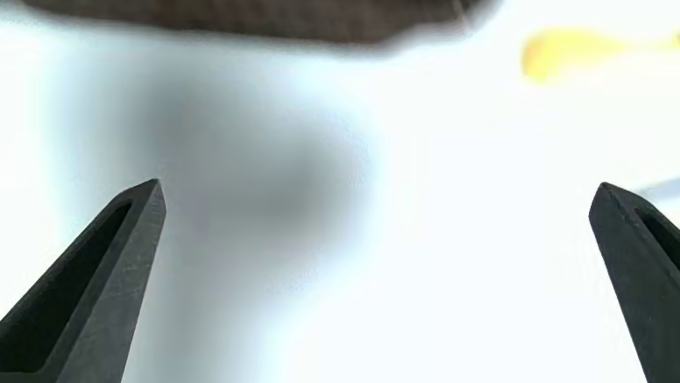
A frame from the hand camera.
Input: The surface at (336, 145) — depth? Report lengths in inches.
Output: 13.7 in
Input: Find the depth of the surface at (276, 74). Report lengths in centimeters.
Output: 35.7 cm
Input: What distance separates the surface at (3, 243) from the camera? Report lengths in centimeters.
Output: 31.9 cm
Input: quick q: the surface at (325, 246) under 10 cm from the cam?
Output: no
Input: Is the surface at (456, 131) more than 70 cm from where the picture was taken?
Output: no
